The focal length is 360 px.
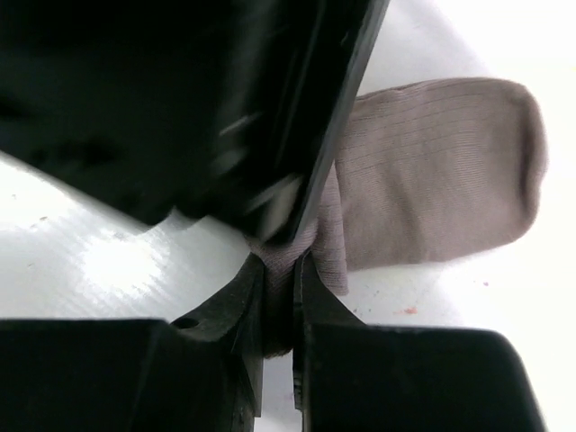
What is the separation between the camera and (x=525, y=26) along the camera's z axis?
173 mm

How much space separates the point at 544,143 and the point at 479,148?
0.033 meters

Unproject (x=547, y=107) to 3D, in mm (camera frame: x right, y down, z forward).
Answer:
(126, -53, 174)

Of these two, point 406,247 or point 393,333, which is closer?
point 393,333

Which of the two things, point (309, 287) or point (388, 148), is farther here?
point (388, 148)

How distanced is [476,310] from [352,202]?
8.3 centimetres

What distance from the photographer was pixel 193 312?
8.2 cm

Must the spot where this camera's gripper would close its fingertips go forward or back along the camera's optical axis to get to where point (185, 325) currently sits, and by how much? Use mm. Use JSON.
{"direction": "back", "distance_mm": 78}

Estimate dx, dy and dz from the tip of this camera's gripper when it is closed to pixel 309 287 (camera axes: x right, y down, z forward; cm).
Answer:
(0.9, 0.2, -4.9)

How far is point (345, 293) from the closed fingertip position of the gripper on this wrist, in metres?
0.033

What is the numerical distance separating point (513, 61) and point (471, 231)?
87 millimetres

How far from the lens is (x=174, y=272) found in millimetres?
153

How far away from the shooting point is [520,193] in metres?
0.168

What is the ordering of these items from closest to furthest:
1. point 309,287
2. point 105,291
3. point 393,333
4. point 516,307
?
point 393,333
point 309,287
point 105,291
point 516,307

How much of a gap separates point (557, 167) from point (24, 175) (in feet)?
0.806

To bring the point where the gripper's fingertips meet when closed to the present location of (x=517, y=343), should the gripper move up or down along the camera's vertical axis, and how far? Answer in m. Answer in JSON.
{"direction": "down", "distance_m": 0.046}

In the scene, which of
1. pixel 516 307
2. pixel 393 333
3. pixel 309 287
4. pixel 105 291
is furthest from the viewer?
pixel 516 307

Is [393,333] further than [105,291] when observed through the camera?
No

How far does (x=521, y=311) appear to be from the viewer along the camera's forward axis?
0.174 meters

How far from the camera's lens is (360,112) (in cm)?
15.6

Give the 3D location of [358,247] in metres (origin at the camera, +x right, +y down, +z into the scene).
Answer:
(0.028, 0.015, 0.158)

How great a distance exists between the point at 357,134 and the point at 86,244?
12.5cm

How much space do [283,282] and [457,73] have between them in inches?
5.17

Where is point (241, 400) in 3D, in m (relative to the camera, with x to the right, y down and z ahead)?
(-0.010, 0.034, 0.064)

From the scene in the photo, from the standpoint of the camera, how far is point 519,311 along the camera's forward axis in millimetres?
174

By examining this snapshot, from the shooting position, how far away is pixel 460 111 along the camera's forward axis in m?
0.163

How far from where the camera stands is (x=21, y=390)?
3.0 cm
